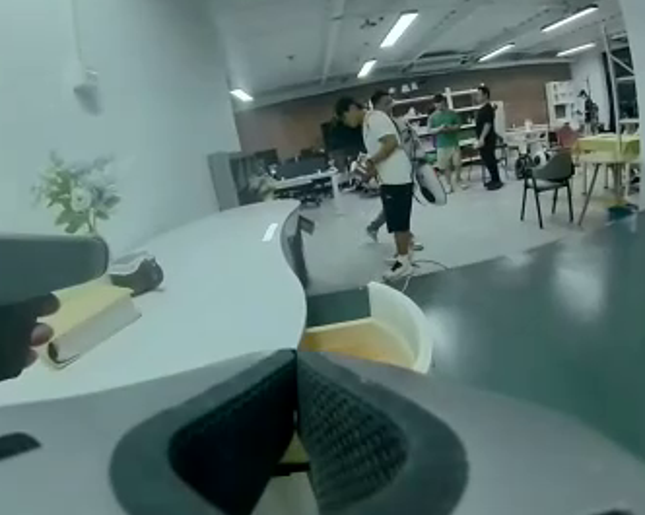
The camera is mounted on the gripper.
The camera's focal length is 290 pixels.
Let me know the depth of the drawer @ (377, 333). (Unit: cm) 56.1 centimetres
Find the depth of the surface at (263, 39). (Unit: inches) 128.5 inches
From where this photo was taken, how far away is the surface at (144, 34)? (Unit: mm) 965 millimetres
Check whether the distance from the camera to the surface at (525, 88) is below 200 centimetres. no
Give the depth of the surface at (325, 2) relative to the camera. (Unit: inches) 101.5 inches
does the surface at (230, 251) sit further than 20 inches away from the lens yes
